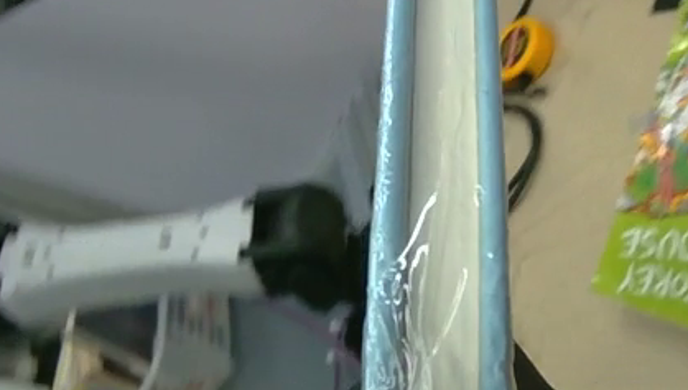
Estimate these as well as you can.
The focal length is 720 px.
Query: What's the depth to the surface at (170, 120), in mm?
Result: 852 mm
Query: Which sits further from the lens, the surface at (379, 53) or the surface at (410, 328)?
Result: the surface at (379, 53)
Query: Based on this photo, what's the distance between the surface at (379, 53) and the surface at (410, 328), in mm?
Result: 768 mm
